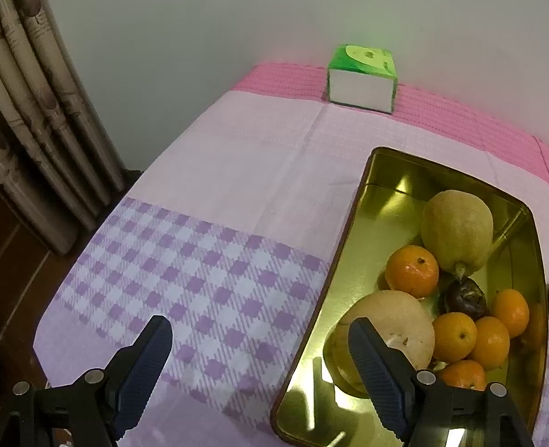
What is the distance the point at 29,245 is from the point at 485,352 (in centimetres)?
128.0

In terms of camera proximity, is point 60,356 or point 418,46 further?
point 418,46

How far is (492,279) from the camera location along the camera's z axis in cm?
19.1

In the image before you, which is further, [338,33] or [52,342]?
[338,33]

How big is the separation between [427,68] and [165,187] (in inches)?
17.86

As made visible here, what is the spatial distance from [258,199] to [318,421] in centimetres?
19.4

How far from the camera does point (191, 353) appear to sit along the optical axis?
0.176 m

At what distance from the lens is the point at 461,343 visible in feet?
0.438

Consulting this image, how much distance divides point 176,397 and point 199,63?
2.025ft

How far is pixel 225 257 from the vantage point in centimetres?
22.3

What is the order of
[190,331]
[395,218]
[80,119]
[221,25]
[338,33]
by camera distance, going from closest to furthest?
[190,331], [395,218], [338,33], [221,25], [80,119]

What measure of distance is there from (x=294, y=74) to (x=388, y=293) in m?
0.415

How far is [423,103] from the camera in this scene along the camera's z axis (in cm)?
37.8

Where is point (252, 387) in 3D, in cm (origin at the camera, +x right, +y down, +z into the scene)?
(-1.3, 10.7, 16.0)

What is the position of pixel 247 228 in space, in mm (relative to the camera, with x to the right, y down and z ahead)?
(-23, 4, 240)

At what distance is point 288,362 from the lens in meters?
0.170

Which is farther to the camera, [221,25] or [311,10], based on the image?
[221,25]

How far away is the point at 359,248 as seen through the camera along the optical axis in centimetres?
22.0

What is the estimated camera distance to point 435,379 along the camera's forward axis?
0.066 meters

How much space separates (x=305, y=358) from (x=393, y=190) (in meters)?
0.179

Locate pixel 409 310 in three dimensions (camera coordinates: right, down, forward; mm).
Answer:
(79, 48, 142)

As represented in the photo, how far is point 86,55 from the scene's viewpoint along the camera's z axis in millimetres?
573

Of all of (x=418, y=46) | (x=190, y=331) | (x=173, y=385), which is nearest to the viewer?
(x=173, y=385)
